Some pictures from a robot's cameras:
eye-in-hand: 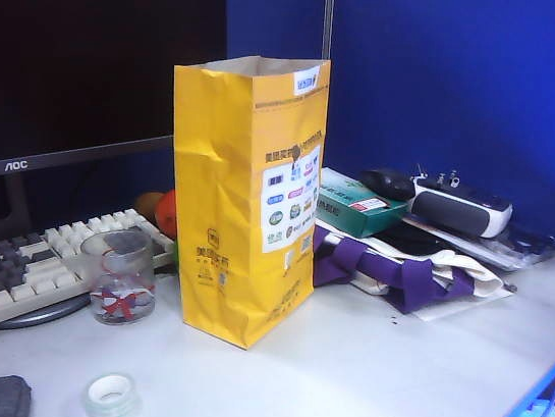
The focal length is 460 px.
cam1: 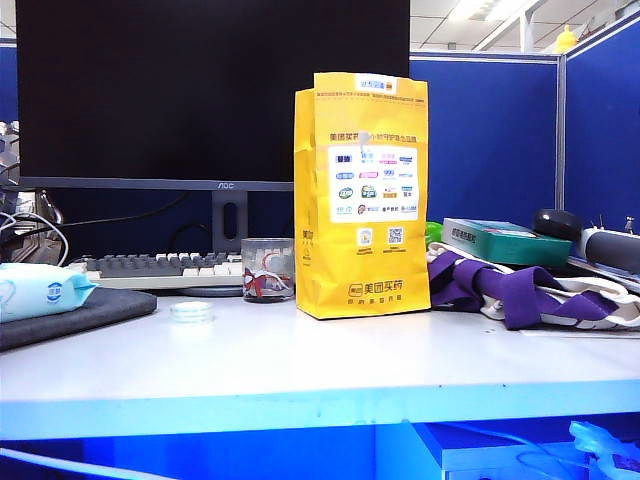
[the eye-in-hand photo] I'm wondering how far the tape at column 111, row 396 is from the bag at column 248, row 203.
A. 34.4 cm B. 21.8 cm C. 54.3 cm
B.

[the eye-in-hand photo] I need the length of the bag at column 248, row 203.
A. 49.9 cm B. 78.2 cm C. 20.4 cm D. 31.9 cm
D.

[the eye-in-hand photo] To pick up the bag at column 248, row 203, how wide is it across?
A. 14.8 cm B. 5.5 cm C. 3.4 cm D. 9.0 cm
A.

